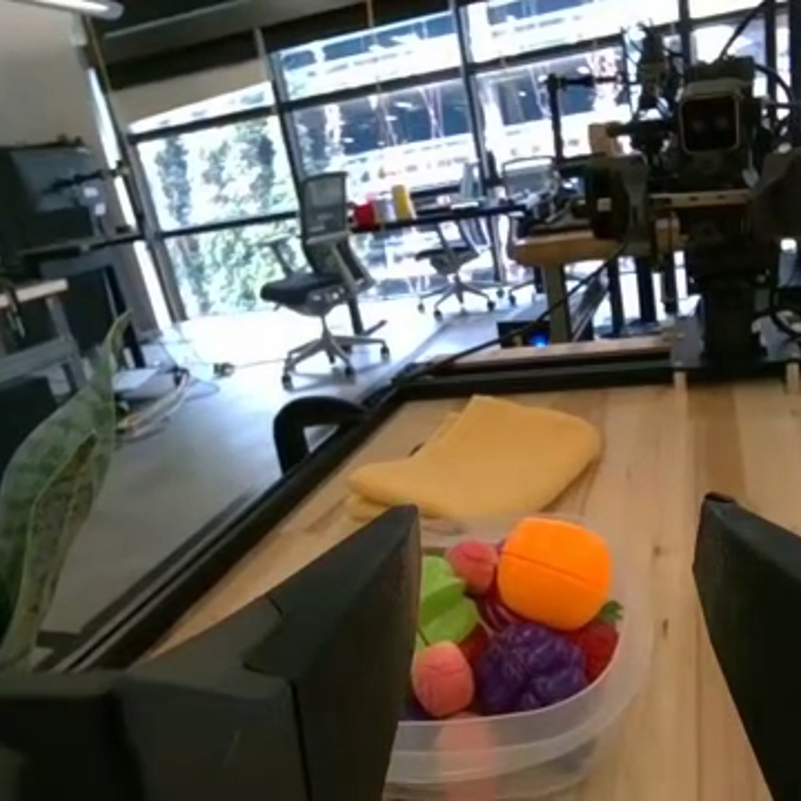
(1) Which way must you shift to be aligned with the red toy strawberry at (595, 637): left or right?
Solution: right
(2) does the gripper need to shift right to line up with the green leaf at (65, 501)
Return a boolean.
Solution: false
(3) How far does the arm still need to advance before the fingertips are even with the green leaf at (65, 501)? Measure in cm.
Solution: 12.2
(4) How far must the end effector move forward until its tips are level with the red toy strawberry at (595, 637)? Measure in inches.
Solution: 7.0
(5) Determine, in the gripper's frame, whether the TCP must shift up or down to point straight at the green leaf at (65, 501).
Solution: down
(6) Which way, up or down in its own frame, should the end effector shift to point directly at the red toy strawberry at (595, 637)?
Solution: down
